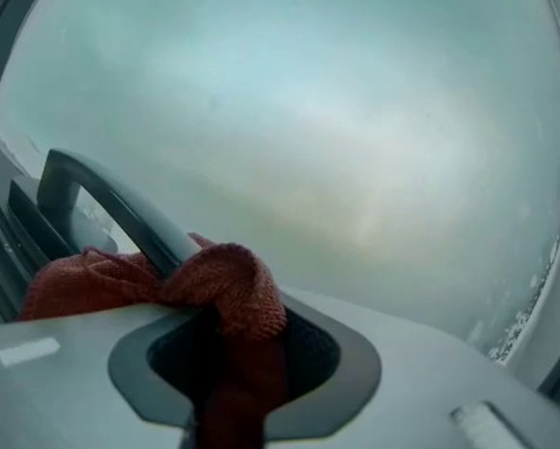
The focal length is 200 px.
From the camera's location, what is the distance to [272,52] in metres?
0.092

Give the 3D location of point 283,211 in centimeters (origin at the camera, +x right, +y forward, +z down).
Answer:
(0.2, 10.8, -0.7)

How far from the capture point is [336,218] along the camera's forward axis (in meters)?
0.108

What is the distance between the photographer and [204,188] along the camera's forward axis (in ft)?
0.352

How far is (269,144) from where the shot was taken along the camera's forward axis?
102 millimetres

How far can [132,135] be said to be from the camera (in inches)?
4.07

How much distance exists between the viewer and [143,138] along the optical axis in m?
0.103

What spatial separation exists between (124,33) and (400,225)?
9.33 inches

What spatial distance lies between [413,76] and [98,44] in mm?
242

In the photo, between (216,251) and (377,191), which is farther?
(377,191)

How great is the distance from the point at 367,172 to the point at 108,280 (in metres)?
0.140

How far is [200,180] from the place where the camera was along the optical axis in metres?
0.107

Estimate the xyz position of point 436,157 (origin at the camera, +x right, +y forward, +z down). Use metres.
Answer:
(0.090, 0.100, -0.034)

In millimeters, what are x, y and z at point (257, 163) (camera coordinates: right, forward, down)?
(-11, 104, -32)

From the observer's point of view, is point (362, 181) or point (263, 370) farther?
point (362, 181)

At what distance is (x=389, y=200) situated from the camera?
106mm

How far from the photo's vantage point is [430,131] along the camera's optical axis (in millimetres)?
98

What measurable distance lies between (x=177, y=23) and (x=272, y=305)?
6.97 inches

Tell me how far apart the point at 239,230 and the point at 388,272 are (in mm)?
86

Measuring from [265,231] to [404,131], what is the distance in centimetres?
9.4
